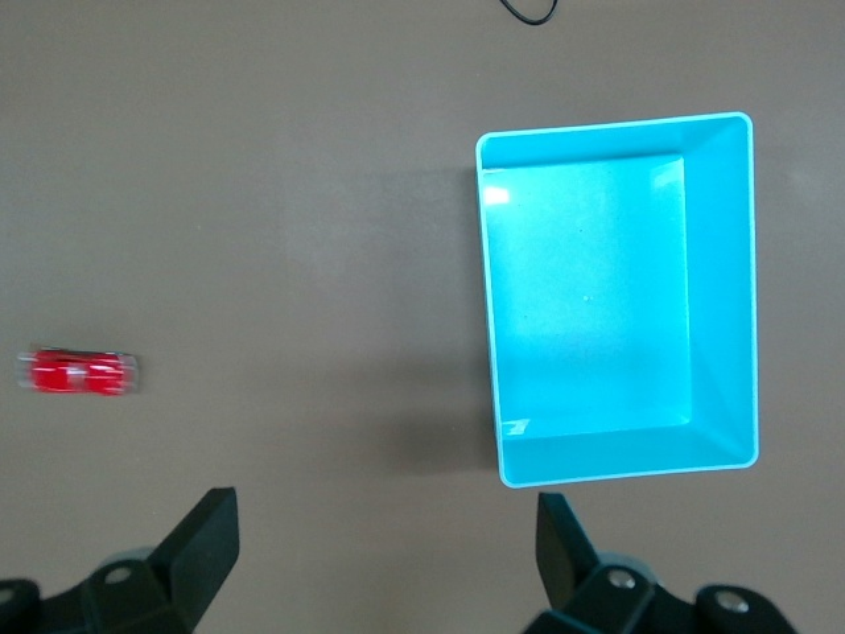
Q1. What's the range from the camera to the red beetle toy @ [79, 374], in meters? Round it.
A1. 0.53

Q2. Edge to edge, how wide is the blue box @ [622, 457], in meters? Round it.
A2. 0.25

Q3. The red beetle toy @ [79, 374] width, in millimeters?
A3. 43

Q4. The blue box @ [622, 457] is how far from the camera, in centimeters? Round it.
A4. 50

